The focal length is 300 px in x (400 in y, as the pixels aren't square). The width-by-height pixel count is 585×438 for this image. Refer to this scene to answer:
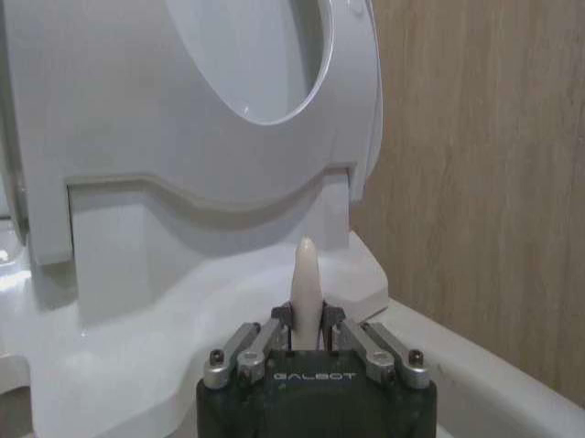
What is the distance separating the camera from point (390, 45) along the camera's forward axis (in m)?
0.733

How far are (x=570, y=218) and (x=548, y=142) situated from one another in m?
0.103

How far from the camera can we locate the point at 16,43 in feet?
0.601

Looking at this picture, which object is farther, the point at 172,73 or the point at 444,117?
the point at 444,117

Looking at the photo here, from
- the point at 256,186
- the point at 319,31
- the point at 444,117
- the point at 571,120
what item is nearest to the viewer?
the point at 256,186

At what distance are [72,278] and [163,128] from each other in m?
0.114

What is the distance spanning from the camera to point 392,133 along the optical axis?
74.0 cm

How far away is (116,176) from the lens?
0.767 feet

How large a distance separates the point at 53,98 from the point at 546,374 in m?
0.745

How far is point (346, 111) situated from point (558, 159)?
40.7 centimetres

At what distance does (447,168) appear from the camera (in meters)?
0.644

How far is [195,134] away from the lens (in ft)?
0.853

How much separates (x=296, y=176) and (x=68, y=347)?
24.2 centimetres

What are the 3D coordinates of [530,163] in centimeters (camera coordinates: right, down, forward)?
(42.8, -7.5, 53.0)

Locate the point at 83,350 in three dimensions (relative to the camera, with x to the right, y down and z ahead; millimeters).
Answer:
(-160, 76, 227)

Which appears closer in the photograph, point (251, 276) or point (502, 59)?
point (251, 276)

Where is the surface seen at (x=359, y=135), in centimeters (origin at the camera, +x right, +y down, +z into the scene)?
(8.8, -8.3, 39.8)

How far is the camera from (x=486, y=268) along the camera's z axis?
1.944 feet

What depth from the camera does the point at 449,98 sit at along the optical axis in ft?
2.074

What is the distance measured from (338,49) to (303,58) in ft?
0.173

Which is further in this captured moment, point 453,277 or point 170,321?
point 453,277

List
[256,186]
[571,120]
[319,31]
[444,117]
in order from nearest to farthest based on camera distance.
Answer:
[256,186] < [319,31] < [571,120] < [444,117]

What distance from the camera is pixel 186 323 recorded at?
267mm
